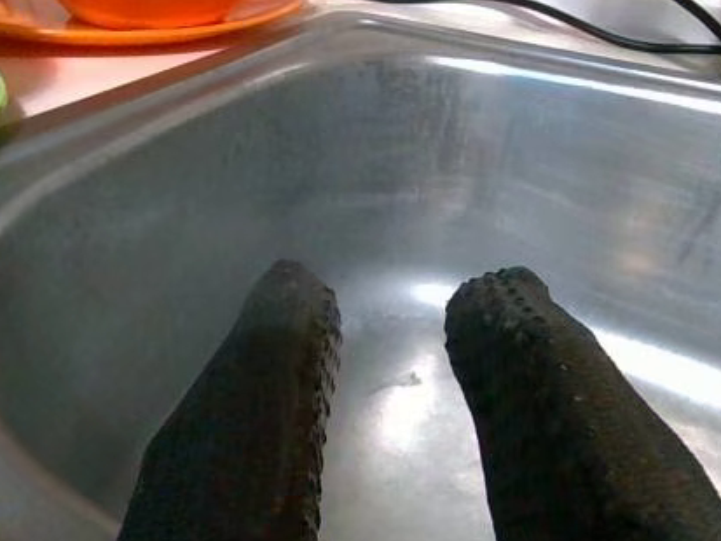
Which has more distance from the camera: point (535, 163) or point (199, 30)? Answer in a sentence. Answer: I'd go with point (535, 163).
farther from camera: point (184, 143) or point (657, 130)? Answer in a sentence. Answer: Point (657, 130) is more distant.
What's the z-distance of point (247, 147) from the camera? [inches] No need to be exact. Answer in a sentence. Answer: Its depth is about 13 inches.
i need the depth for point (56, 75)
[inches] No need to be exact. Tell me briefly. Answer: About 12 inches.
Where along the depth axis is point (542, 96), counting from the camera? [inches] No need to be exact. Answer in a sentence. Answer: Point (542, 96) sits about 15 inches away.
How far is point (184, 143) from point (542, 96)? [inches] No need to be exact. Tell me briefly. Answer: roughly 8 inches
